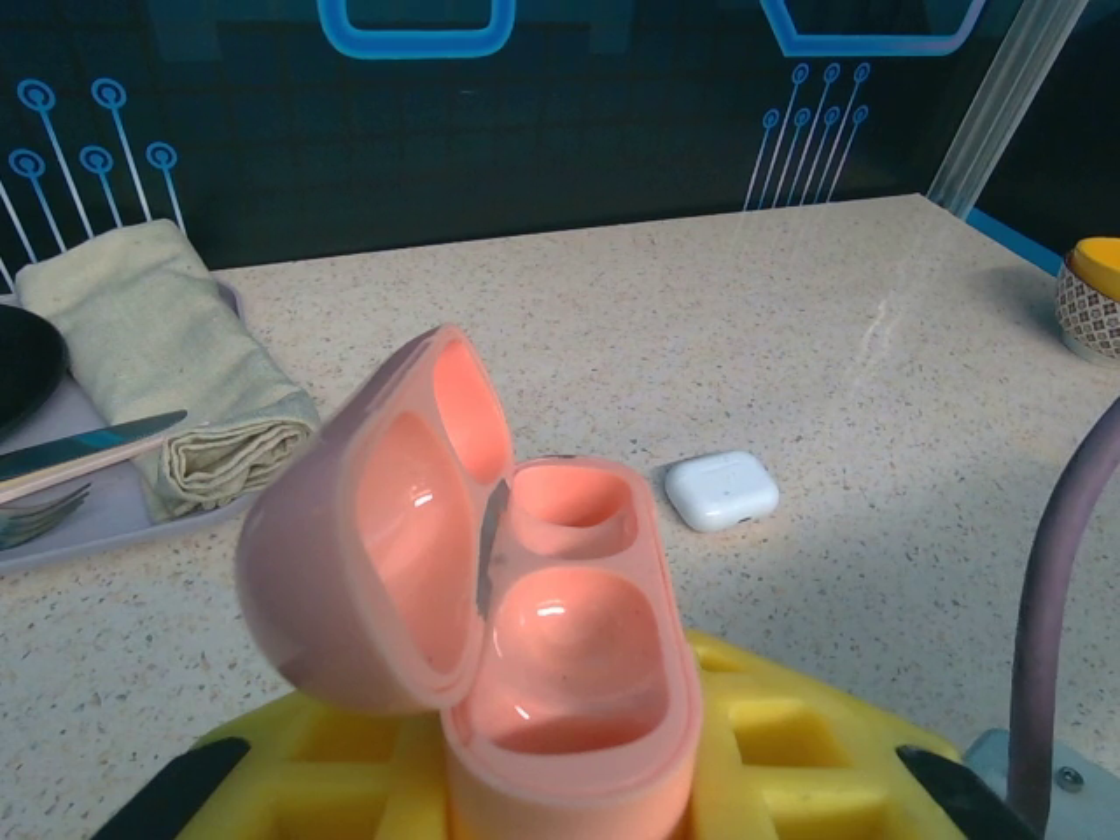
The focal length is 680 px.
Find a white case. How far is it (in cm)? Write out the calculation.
Pixel: (721, 490)
Opposite edges: (671, 505), (769, 472)
Size in pixels = √((769 - 671)² + (505 - 472)²) = 103 px
Physical size ≈ 6.0 cm
Depth = focal length · physical size / size in pixels = 680 · 6.0 / 103 = 39.6 cm
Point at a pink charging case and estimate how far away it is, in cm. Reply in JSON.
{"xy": [525, 648], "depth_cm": 6.6}
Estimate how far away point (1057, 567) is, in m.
0.13
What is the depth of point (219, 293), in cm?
43.0
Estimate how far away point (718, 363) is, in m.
0.48
